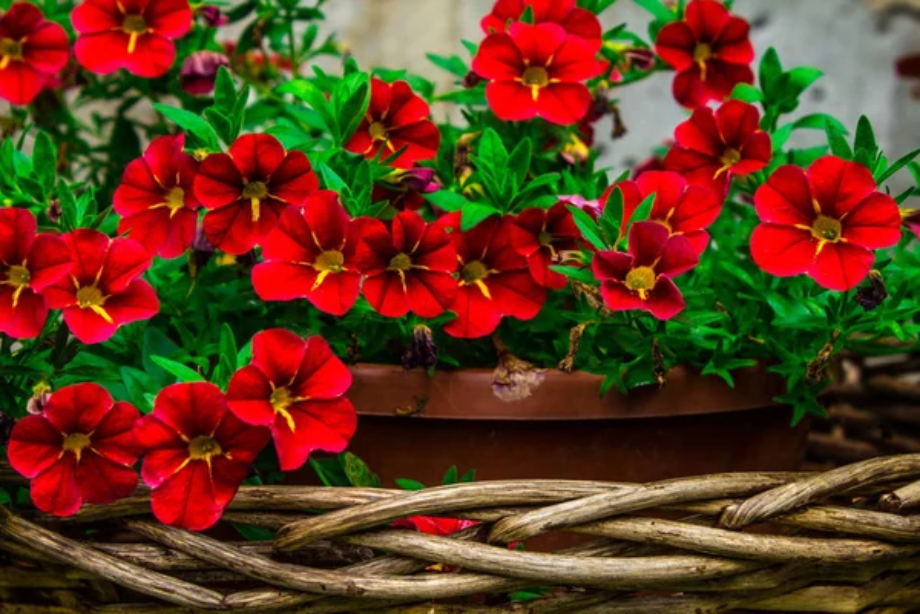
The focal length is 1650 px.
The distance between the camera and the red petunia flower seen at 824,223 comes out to 37.5 cm.
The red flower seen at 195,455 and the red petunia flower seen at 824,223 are 15.0 cm apart.
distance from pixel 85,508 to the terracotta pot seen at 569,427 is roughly 11.4 cm
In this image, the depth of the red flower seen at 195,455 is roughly 35.6 cm.
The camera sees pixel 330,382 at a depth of 35.8 cm.
